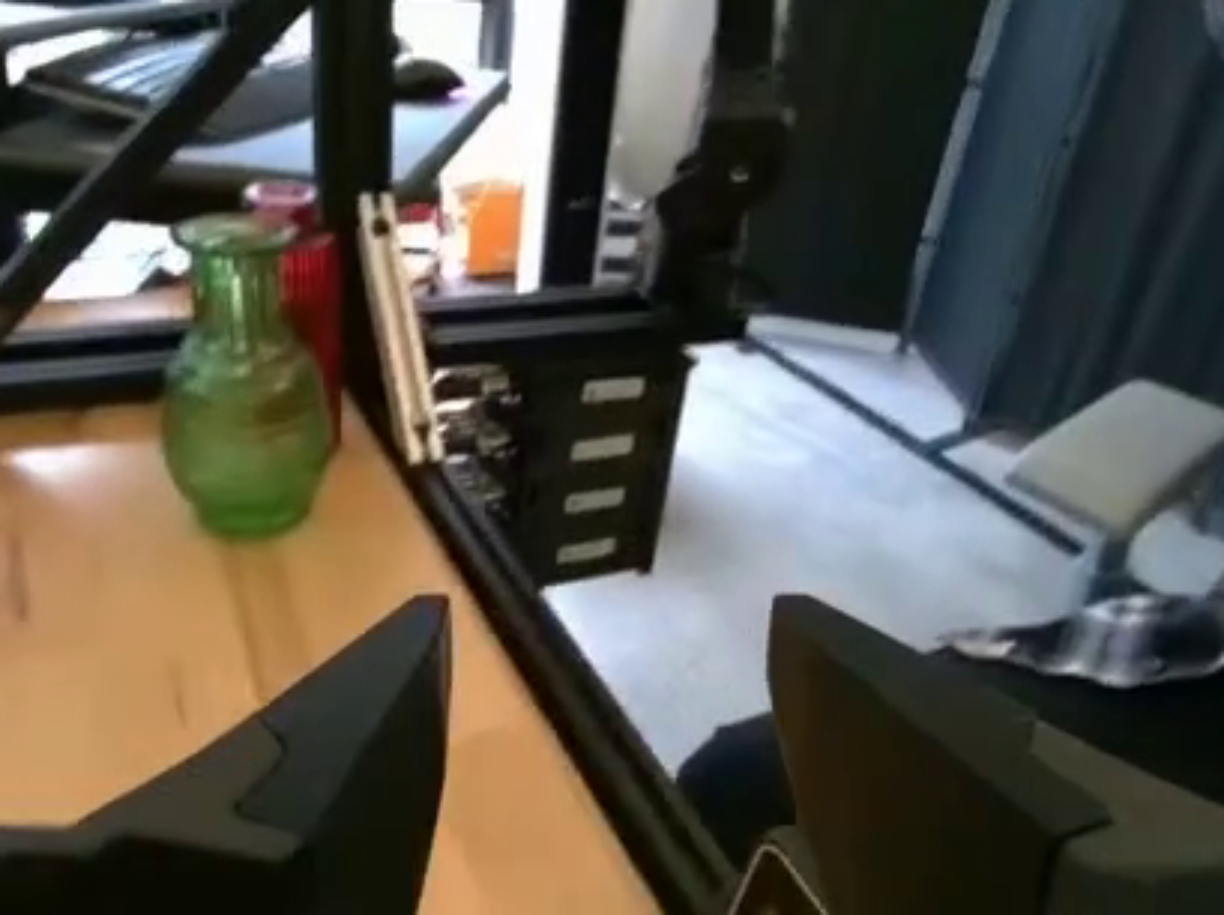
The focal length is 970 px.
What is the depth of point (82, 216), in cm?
48.0
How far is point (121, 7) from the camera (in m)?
0.912
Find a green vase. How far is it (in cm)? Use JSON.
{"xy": [246, 414], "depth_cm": 40.2}
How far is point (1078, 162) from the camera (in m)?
2.181
